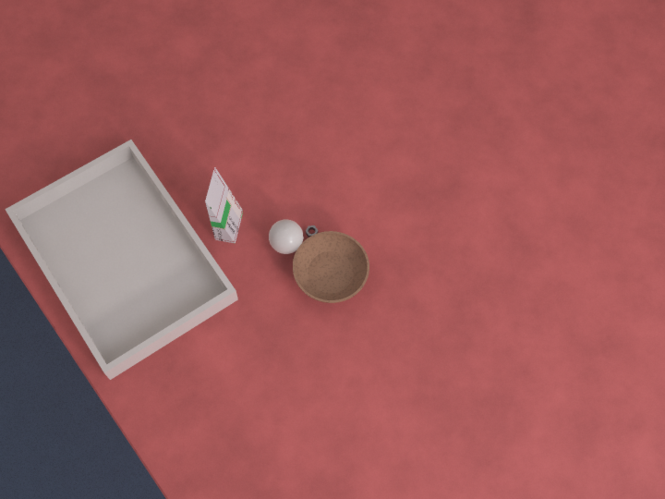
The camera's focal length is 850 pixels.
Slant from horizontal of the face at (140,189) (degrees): 0°
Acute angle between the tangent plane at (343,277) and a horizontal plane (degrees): 0°
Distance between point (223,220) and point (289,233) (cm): 7.5 cm
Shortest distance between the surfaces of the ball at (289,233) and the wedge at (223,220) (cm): 4.2 cm
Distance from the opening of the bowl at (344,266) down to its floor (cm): 1.8 cm
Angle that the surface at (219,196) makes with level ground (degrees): 77°
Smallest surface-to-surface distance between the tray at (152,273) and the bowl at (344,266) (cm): 6.7 cm
